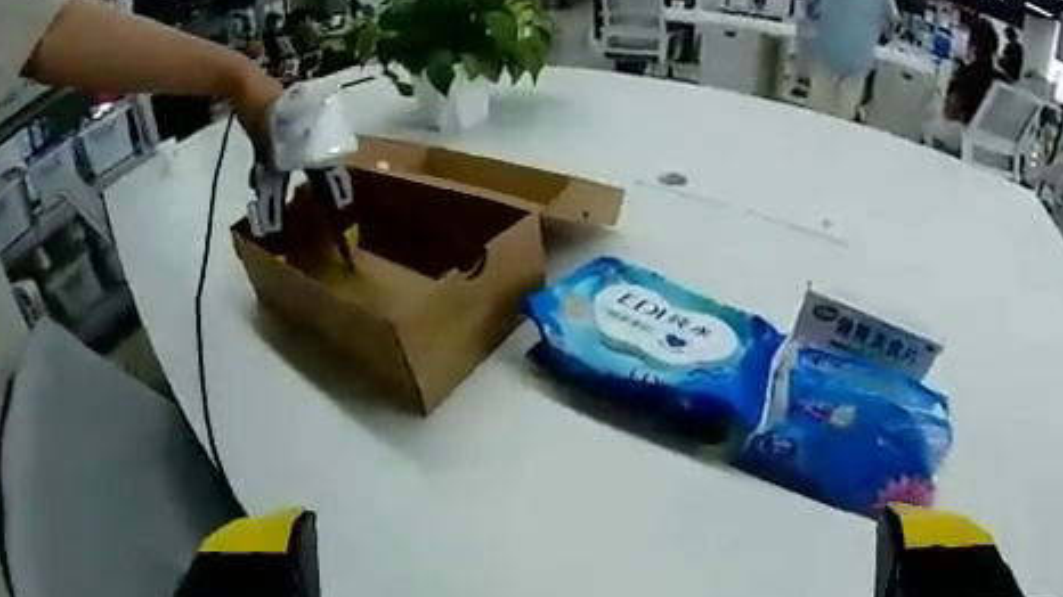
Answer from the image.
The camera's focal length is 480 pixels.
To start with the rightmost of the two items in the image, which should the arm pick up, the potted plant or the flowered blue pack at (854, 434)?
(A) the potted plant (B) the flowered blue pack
B
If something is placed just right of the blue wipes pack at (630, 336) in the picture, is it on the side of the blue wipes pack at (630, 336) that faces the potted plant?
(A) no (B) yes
A
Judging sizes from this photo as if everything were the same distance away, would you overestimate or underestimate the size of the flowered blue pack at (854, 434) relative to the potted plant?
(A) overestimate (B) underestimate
A
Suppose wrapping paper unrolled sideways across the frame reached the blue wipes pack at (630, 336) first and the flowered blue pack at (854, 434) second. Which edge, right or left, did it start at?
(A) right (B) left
B
